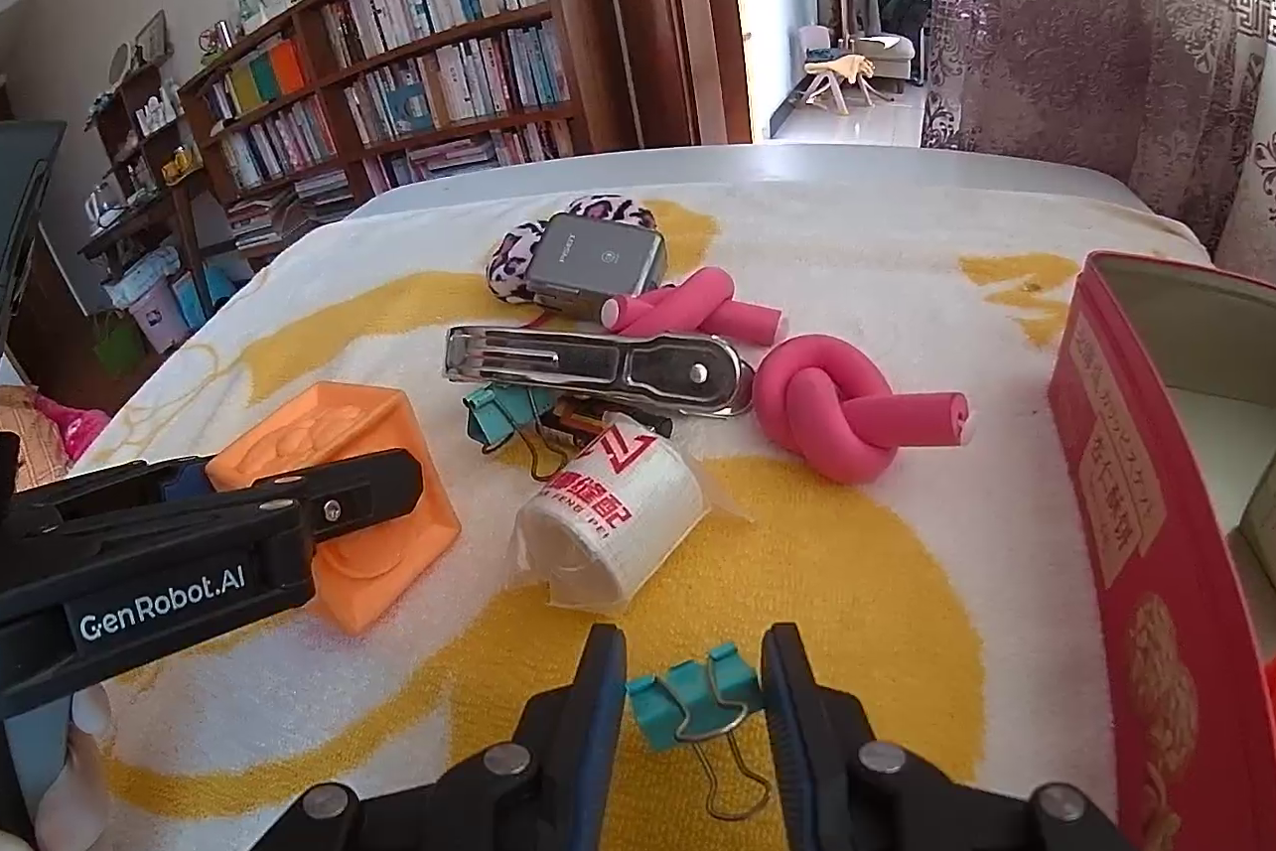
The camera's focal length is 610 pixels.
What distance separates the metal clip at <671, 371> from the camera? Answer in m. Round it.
0.18 m
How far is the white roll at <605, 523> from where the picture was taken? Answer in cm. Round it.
15 cm
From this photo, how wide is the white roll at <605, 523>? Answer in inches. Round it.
2 in
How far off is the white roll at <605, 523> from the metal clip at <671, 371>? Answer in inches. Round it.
2 in
